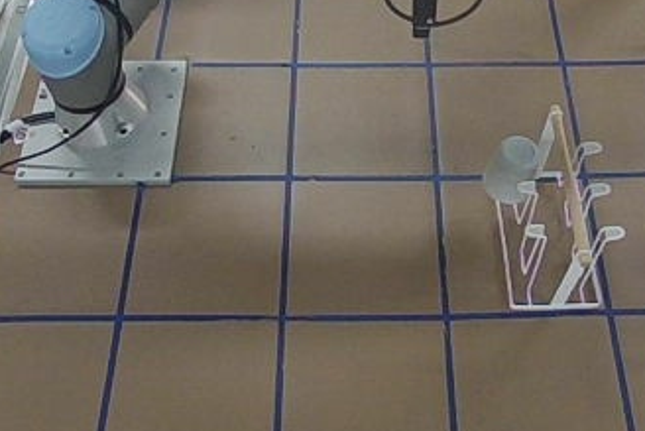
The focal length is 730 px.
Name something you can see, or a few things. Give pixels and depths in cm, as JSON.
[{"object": "white wire cup rack", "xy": [551, 245], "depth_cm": 111.3}]
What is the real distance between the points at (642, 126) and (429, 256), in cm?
44.2
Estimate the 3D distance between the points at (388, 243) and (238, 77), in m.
0.418
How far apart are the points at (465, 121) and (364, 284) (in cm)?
34.3
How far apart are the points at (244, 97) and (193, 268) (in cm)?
33.0
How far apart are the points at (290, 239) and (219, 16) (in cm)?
48.7
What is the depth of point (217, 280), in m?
1.092
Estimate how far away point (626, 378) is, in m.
1.011
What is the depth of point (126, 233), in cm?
113.5
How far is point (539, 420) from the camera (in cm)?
98.3
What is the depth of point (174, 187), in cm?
117.5
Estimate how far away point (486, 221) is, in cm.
113.9
